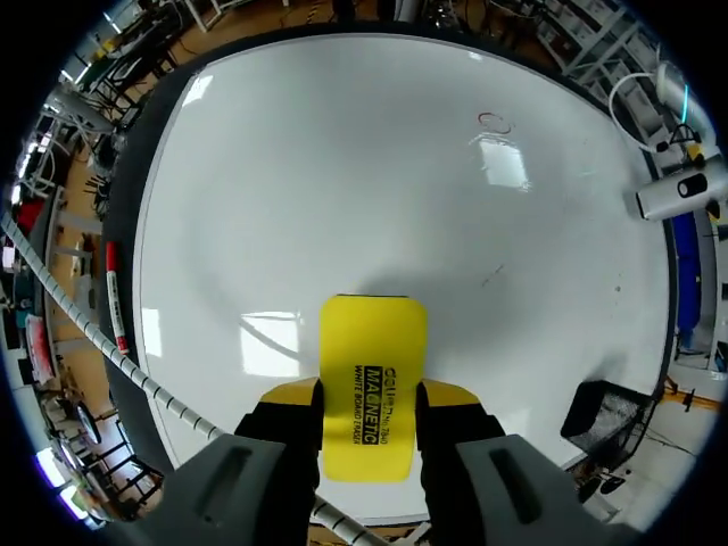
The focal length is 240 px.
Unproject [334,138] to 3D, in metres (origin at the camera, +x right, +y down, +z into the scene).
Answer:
(-0.029, -0.116, 0.173)

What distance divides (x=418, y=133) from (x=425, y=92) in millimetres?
60

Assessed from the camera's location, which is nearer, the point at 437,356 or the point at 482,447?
the point at 482,447

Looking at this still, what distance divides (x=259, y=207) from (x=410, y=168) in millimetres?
122

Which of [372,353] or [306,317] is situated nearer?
[372,353]

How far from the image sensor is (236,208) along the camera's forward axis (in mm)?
168

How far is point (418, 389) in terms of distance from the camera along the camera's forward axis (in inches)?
4.18

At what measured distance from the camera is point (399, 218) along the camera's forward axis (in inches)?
6.72

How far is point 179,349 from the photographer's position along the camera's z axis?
16.0 cm

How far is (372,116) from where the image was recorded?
0.175 metres

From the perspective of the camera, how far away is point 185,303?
16.2 cm

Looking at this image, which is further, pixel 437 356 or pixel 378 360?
pixel 437 356

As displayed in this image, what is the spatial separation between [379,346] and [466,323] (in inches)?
3.60

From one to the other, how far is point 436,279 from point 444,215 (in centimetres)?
4.9

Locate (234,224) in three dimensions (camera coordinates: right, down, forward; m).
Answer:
(-0.108, -0.043, 0.167)

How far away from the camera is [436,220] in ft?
0.563

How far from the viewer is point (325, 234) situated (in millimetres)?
168
